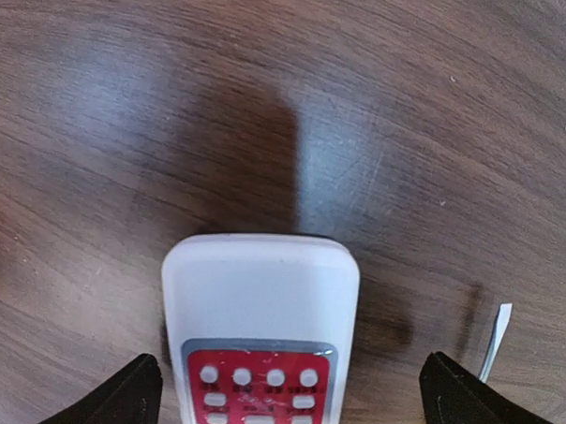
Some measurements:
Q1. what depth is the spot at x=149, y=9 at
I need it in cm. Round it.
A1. 8 cm.

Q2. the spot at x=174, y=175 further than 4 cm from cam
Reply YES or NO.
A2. YES.

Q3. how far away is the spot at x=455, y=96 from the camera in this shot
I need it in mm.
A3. 91 mm.

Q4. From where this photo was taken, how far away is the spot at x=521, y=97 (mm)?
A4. 91 mm.

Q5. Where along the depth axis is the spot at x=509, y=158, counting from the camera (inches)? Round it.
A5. 4 in.

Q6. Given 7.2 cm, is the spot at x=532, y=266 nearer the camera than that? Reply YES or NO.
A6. NO.

